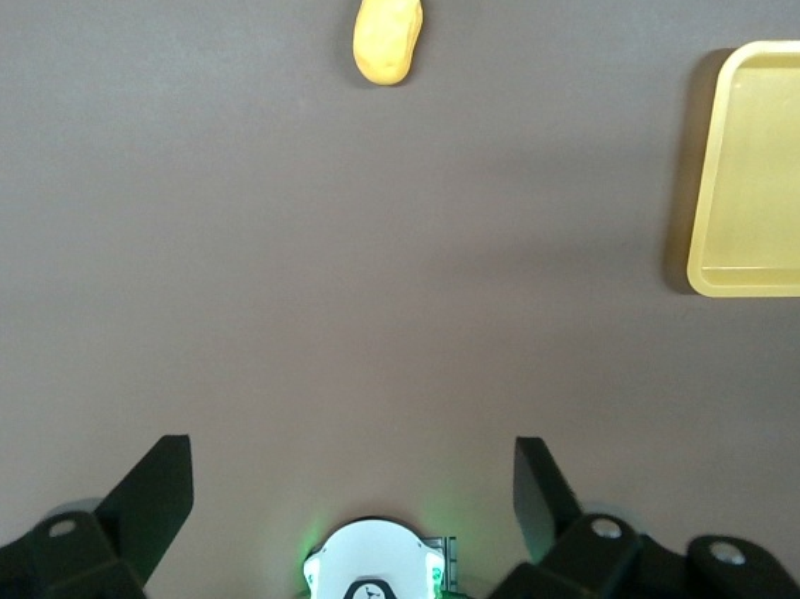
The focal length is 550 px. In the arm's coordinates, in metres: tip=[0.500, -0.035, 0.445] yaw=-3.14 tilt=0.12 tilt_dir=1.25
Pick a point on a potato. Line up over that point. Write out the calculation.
Potato: pixel (389, 19)
Going straight down, the gripper lands at: (395, 239)
Error right in the picture ≈ -0.001 m
Error up in the picture ≈ 0.212 m
Picture right, in the arm's axes = (cos(yaw), sin(yaw)) = (cos(-3.14), sin(-3.14)) = (-1.000, -0.002)
Picture up, in the arm's axes = (-sin(yaw), cos(yaw)) = (0.002, -1.000)
Move = error right × picture right + error up × picture up = -0.001 × (-1.000, -0.002) + 0.212 × (0.002, -1.000) = (0.001, -0.212) m
New position = tip + move = (0.500, -0.035) + (0.001, -0.212) = (0.501, -0.247) m
Distance to move = √(0.001² + (-0.212)²) = 0.212 m
Lined up already (within 0.02 m)? 0.212 ≥ 0.02, so no
